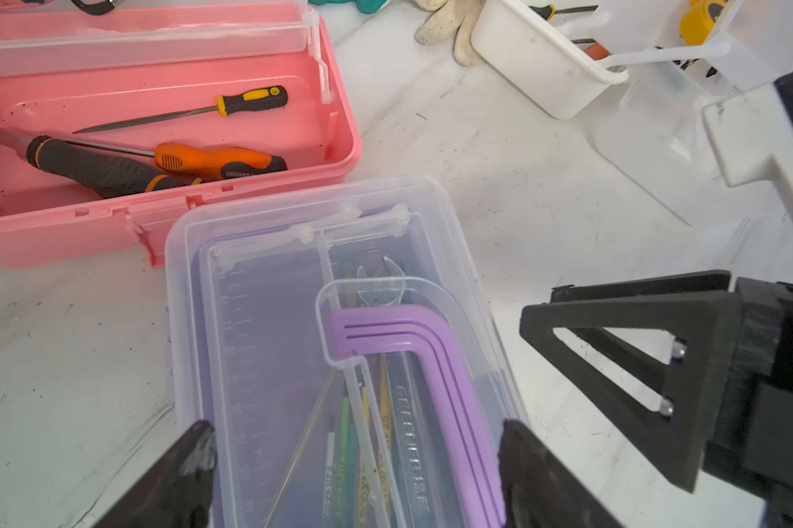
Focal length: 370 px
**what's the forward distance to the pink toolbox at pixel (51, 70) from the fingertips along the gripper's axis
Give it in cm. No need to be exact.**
21 cm forward.

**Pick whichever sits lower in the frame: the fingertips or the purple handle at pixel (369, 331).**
In the frame, the fingertips appear lower than the purple handle at pixel (369, 331).

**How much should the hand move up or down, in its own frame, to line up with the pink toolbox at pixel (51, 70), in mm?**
It's 65 mm up.

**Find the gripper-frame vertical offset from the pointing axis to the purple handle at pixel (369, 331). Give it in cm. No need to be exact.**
The gripper should go 2 cm down.

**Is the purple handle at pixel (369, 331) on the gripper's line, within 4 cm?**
Yes

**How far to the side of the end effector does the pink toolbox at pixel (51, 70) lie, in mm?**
213 mm to the left, more or less.

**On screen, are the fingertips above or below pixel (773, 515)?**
The fingertips appear above pixel (773, 515) in the picture.

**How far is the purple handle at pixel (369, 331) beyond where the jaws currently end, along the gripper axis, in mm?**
Approximately 64 mm.

